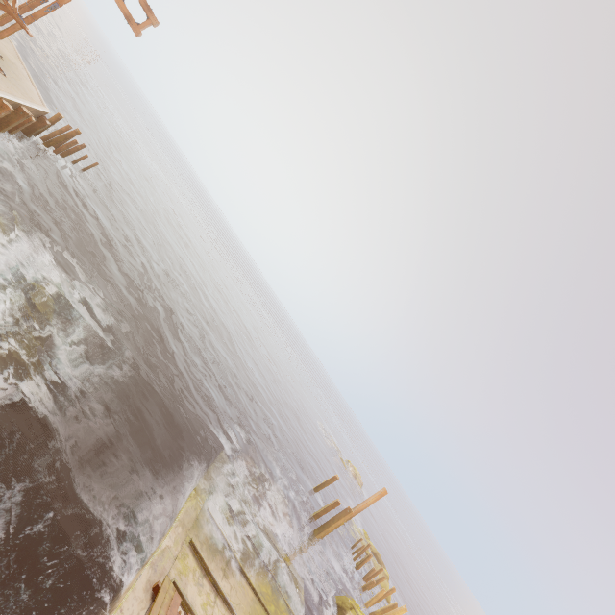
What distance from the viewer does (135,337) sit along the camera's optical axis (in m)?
15.4

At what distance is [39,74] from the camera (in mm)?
27984

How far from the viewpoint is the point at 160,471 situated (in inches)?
432

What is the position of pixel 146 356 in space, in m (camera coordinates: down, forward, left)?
(2.45, 15.21, 7.96)

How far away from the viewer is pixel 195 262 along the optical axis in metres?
42.5

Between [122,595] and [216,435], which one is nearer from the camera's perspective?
[122,595]

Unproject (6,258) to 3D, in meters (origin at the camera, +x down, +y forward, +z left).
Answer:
(-1.66, 10.30, 10.10)

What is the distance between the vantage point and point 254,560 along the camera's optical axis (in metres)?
11.6

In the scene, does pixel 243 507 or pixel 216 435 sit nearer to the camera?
pixel 243 507

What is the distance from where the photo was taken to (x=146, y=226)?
99.2ft

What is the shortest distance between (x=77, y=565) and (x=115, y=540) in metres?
1.13

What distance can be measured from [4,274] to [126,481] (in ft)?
25.0

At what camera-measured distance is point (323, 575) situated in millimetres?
18891

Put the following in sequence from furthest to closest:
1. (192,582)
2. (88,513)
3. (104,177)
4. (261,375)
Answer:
(261,375) > (104,177) > (192,582) > (88,513)

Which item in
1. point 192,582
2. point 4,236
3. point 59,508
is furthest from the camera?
point 4,236

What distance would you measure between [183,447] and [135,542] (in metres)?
5.45

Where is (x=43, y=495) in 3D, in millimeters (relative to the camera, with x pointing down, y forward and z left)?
(4246, 6949, 5961)

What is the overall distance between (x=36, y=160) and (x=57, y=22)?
75418 millimetres

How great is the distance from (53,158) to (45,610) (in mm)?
21370

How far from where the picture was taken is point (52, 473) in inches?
295

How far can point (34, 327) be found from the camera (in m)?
9.14

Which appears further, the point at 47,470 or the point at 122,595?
the point at 47,470

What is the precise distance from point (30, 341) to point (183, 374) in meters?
9.55
